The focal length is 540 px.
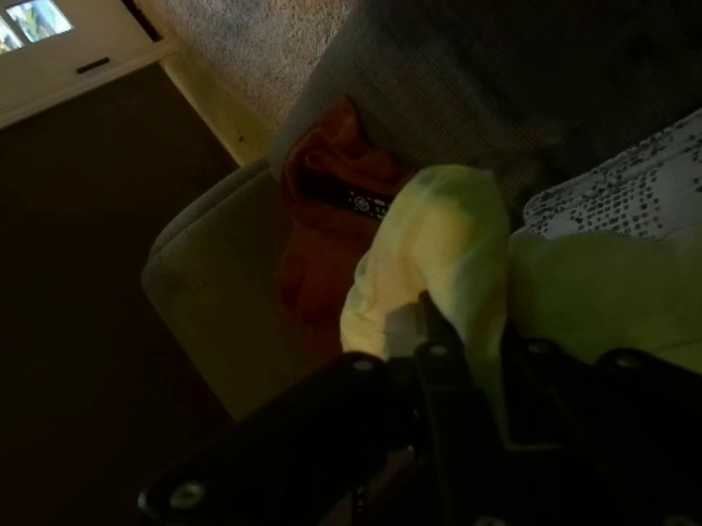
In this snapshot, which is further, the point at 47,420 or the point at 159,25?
the point at 159,25

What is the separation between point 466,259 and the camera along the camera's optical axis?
0.486 ft

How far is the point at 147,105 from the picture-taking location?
1800 mm

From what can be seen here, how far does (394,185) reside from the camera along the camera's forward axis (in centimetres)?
77.5

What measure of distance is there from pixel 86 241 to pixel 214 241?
74.3cm

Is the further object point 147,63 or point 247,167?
point 147,63

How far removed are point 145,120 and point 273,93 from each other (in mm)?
472

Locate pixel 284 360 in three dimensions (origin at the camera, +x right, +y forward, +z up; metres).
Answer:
(-0.129, 1.052, -0.192)

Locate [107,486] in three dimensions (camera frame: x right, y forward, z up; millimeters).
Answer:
(-625, 1393, -578)

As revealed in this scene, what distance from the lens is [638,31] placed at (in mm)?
487

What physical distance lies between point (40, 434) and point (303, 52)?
1.19 m

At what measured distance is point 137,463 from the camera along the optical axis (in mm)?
1438

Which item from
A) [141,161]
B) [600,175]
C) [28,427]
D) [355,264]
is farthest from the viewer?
[141,161]

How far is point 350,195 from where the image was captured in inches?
32.81

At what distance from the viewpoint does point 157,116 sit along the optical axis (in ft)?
5.93

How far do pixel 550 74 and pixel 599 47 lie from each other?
58 mm

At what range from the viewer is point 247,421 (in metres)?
0.10

